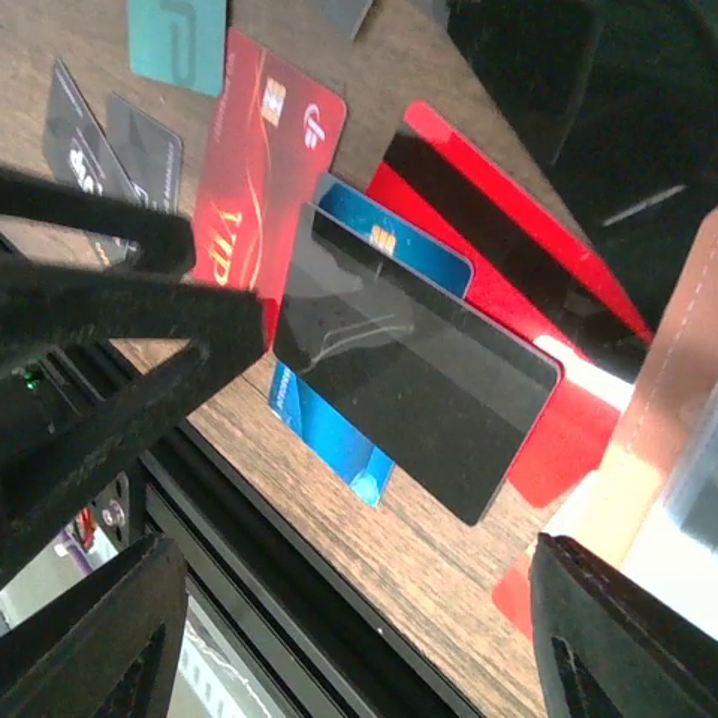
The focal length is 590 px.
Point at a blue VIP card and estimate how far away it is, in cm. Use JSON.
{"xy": [343, 448], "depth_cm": 18.3}
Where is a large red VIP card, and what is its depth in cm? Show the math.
Pixel: (542, 283)
Endpoints: (437, 115), (602, 452)
Size in the image = sqrt((602 - 437)^2 + (452 - 115)^2) = 375 px
Real size ≈ 8.2 cm
Distance from the camera = focal length * real size / size in the image = 590 * 8.2 / 375 = 12.9 cm
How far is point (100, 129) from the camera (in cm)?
23.8
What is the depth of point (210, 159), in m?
0.192
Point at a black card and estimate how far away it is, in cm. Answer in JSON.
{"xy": [449, 392], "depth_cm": 14.8}
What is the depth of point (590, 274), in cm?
11.5
